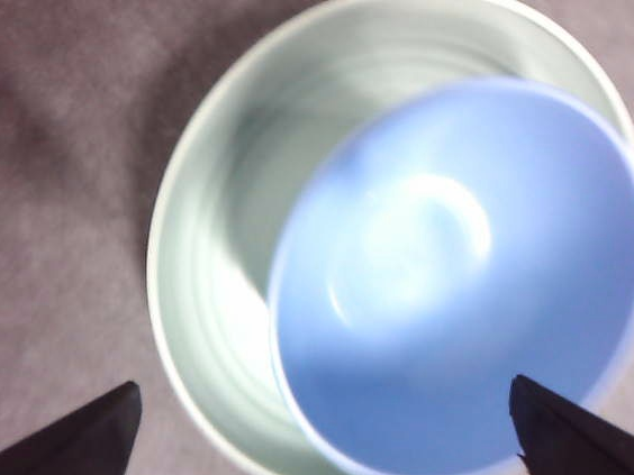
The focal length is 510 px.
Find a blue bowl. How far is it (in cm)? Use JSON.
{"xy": [470, 247], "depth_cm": 21.6}
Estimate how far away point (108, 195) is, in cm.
18.1
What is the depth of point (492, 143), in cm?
18.9
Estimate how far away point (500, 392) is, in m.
0.202
